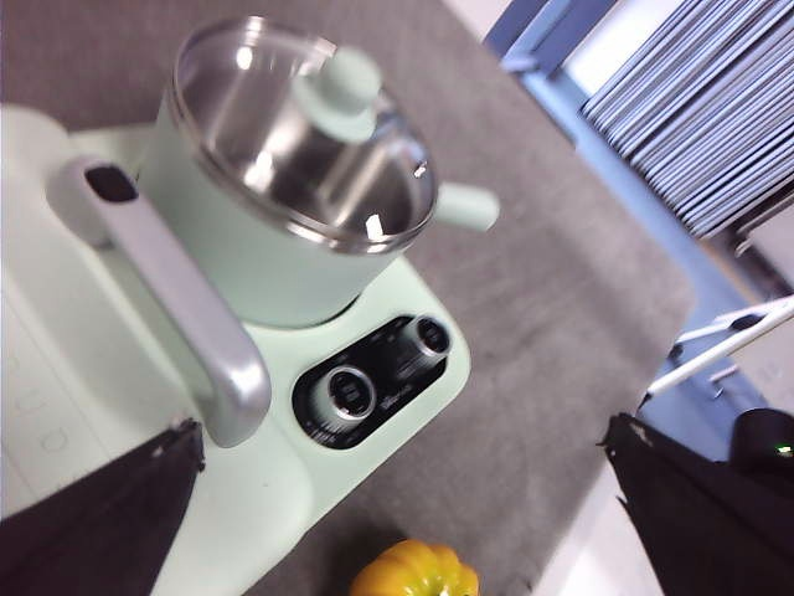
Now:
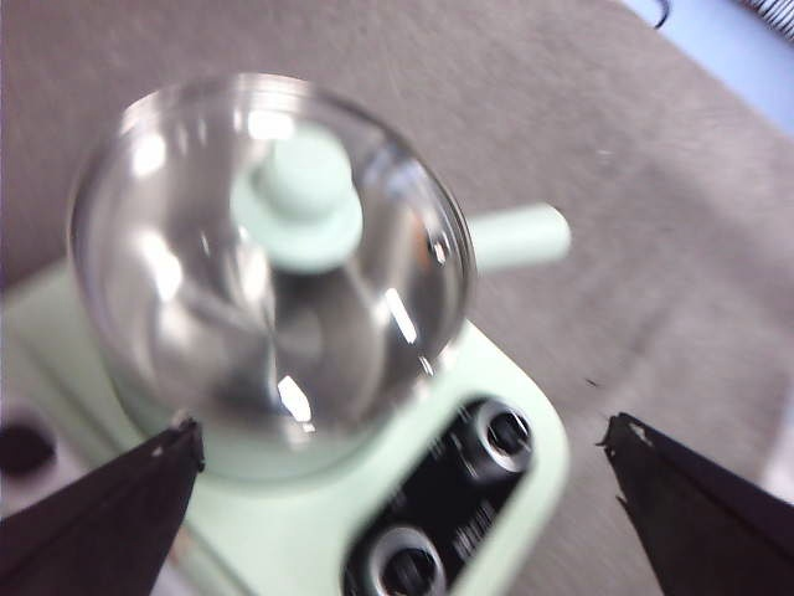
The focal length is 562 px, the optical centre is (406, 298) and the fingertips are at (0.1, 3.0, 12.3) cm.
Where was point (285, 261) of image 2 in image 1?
[320, 123]
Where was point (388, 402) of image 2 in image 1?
[354, 243]
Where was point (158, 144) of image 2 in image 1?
[249, 54]
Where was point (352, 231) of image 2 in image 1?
[365, 133]
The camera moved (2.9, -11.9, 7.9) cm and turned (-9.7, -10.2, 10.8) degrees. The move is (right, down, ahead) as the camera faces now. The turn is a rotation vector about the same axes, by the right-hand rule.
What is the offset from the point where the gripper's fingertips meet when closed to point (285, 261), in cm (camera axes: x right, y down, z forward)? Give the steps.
Match in image 1: (320, 123)
Lens distortion: small
Corrected for the turn = (320, 123) rotated by (9.7, 10.2, -10.8) degrees = (376, 27)
Disparity in y = 27 − 261 = -234 px
Pixels from centre = 27 − 298 = -271 px
Depth = (focal length × move down − pixels from centre × move ahead) / disparity = (562 × (-11.9) − (-271) × 7.9) / (-234) = (-6687.8 − (-2140.9)) / (-234) = -4546.9 / (-234) = 19.4 cm
Right of the camera = (x − centre x) × depth / focal length = (285 − 406) × 19.4 / 562 = -4.2 cm
Down from the camera = (y − centre y) × depth / focal length = (261 − 298) × 19.4 / 562 = -1.3 cm
From the fingertips = (right, down, depth) − fingertips = (-4.2, -1.3, 19.4) − (0.1, 3.0, 12.3) = (-4.3, -4.3, 7.1) cm
Between the fingers? no
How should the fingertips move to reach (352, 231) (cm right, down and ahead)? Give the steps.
Match in image 1: (365, 133)
Lens distortion: small
Corrected for the turn = (365, 133) rotated by (9.7, 10.2, -10.8) degrees = (424, 26)
Disparity in y = 26 − 231 = -205 px
Pixels from centre = 26 − 298 = -272 px
Depth = (focal length × move down − pixels from centre × move ahead) / disparity = (562 × (-11.9) − (-272) × 7.9) / (-205) = (-6687.8 − (-2148.8)) / (-205) = -4539 / (-205) = 22.1 cm
Right of the camera = (x − centre x) × depth / focal length = (352 − 406) × 22.1 / 562 = -2.1 cm
Down from the camera = (y − centre y) × depth / focal length = (231 − 298) × 22.1 / 562 = -2.6 cm
From the fingertips = (right, down, depth) − fingertips = (-2.1, -2.6, 22.1) − (0.1, 3.0, 12.3) = (-2.2, -5.6, 9.8) cm
Between the fingers? no
